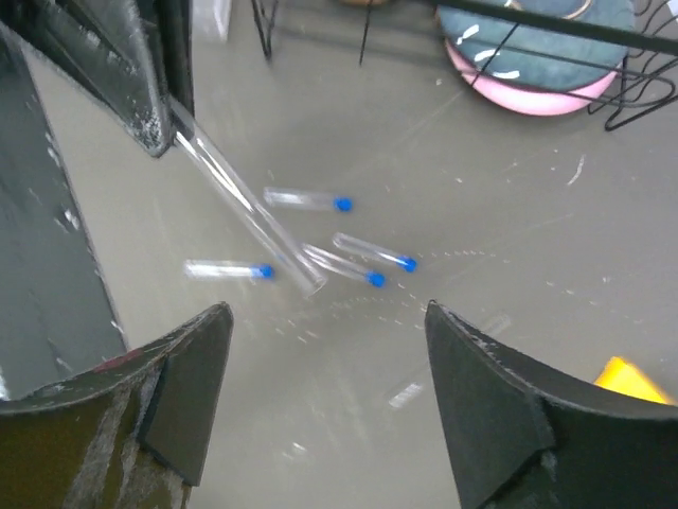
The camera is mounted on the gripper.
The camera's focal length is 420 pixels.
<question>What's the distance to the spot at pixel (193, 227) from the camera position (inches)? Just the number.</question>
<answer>16.3</answer>
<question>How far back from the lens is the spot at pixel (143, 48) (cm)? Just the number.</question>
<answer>16.7</answer>
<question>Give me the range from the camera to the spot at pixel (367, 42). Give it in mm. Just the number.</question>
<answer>453</answer>
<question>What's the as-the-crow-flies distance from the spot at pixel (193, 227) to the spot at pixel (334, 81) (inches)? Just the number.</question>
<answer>8.4</answer>
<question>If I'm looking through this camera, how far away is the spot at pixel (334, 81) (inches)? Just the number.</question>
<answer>17.5</answer>
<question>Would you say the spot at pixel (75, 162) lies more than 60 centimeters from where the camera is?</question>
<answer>no</answer>
